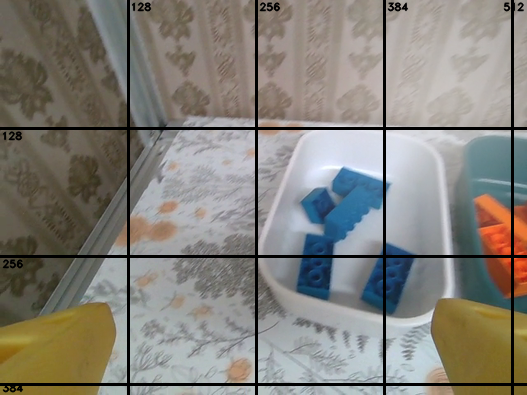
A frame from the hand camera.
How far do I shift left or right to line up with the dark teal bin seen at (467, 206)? Right by 0.196 metres.
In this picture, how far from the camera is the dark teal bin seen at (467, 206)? 0.314 metres.
